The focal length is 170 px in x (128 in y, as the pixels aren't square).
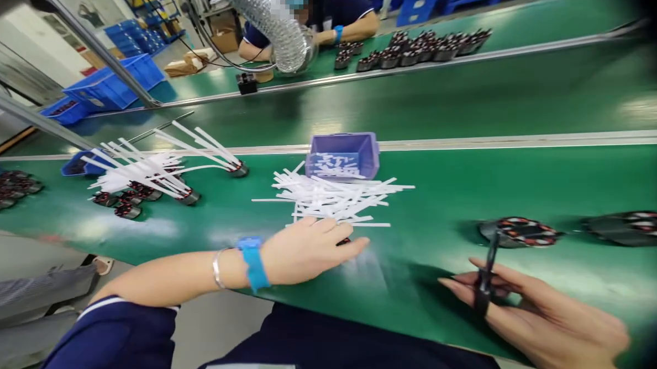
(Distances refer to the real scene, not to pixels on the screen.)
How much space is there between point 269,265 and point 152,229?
0.352m

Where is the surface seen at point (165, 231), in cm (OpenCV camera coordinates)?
(-36.4, 15.1, 29.8)

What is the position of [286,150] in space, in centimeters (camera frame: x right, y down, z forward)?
(-10.2, -11.8, 44.9)

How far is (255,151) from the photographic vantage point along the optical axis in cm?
42.2

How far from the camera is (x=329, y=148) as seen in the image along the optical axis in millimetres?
443

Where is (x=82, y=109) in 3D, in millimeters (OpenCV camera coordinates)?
(-1352, -603, 548)

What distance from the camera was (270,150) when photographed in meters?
0.437

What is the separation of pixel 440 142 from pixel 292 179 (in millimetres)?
329

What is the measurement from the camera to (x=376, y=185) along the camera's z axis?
1.307 ft

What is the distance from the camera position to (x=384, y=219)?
36.1 cm

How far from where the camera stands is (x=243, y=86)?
62.1 centimetres

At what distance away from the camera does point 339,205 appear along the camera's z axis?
1.161 ft

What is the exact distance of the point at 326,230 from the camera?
0.234 metres

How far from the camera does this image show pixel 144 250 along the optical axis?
0.269 m

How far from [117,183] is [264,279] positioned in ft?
1.845
